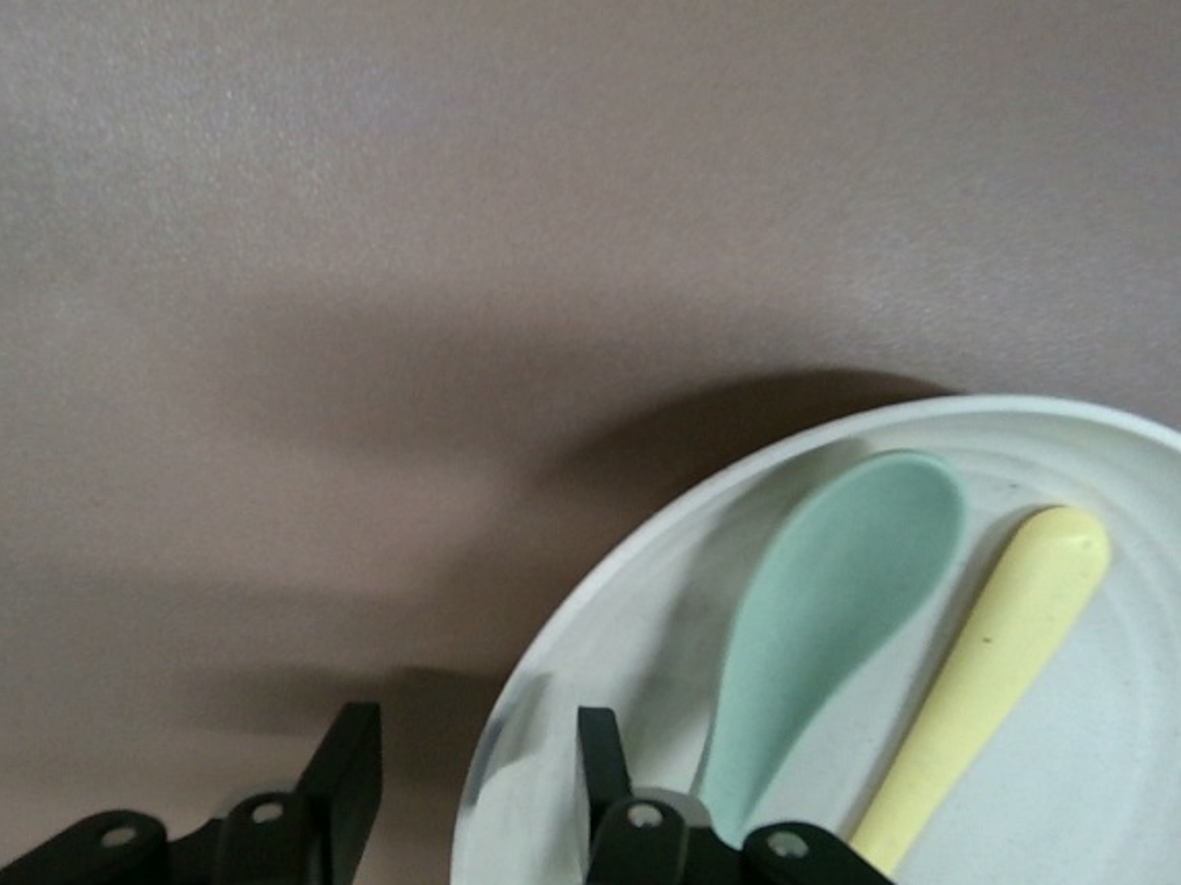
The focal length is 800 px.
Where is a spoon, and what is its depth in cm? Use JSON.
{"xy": [828, 595], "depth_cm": 16.6}
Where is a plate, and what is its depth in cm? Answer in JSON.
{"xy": [1058, 842], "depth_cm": 20.3}
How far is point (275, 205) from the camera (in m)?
0.148
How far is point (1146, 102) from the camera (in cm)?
16.1
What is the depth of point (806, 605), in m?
0.166
